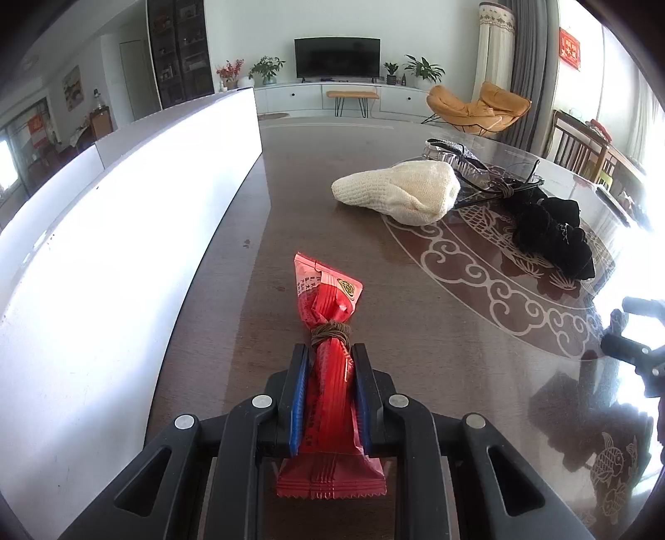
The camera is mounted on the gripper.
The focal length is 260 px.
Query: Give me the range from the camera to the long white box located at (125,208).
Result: Approximately 3.5 inches.
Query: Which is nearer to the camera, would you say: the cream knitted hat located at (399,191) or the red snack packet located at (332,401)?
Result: The red snack packet.
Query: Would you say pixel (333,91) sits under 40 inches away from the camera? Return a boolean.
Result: False
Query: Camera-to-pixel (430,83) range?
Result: Approximately 74.0 inches.
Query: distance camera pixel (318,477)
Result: Approximately 2.8 inches.
